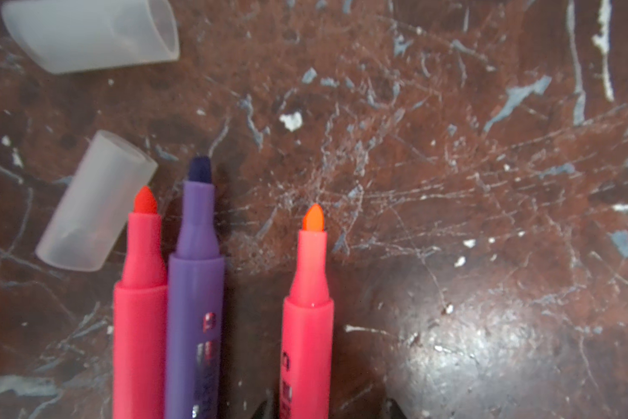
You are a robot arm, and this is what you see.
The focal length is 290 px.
Compute the depth of the pink-red marker pen near 308,304 in camera coordinates. Measure in millimetres.
About 81 mm from the camera.
Looking at this picture, how long is the cap near 117,169 (millimetres)?
37 mm or so.
how far between the cap near 117,169 and the purple pen near 197,261
Measure in millimetres.
They're about 31 mm apart.
